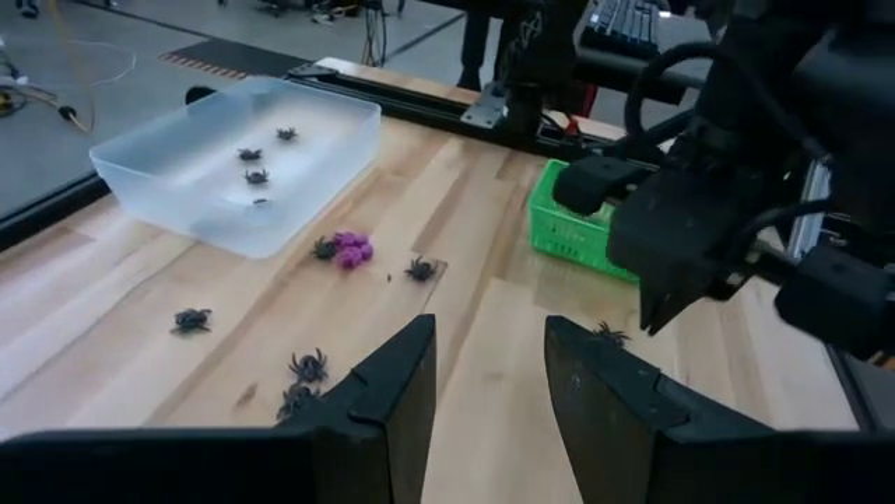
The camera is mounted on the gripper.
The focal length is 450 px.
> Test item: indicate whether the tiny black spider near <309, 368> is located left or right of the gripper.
left
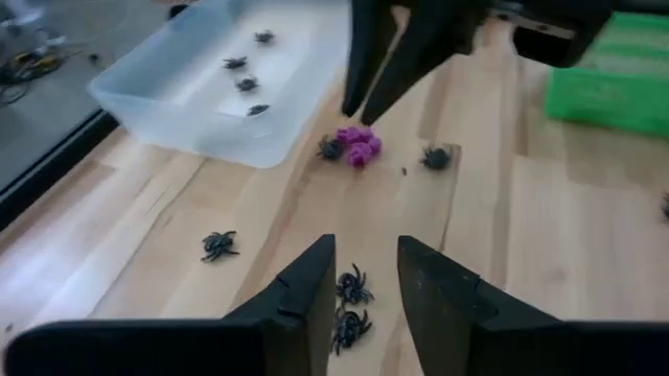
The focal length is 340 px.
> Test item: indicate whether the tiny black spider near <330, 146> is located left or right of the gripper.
left
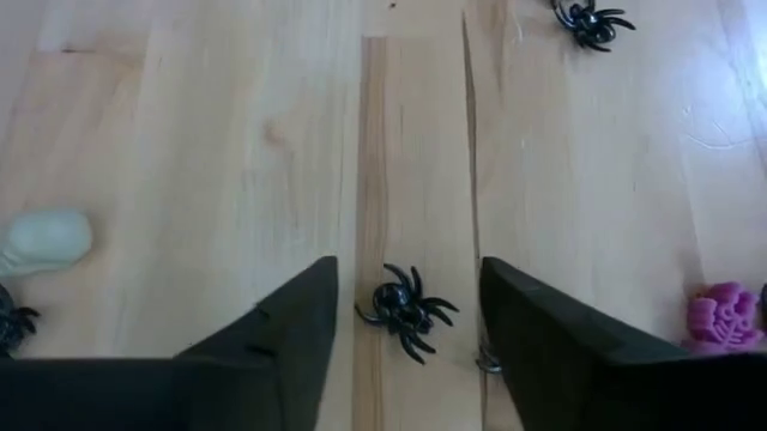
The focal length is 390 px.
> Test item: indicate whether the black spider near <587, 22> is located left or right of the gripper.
right
